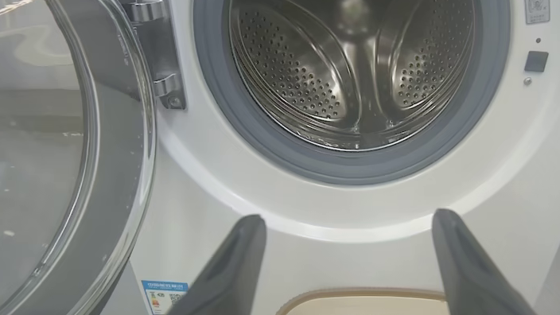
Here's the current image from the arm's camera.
- Point 88,138 — depth? A rough figure will do.
- Point 88,138 is at a depth of 365 mm.
- Tell me which of point 362,25 and point 85,224 is more distant from the lens.
- When point 362,25 and point 85,224 are compared by camera distance, the farther is point 362,25.
- Next: depth of point 494,122 minus depth of point 118,91. A rough figure will do.
- Behind point 118,91, at a greater camera distance, sits point 494,122, by 68 mm.
- Report the point-to-point distance between point 118,91 and point 88,138. A rough figure will do.
- Point 118,91 and point 88,138 are 47 mm apart.
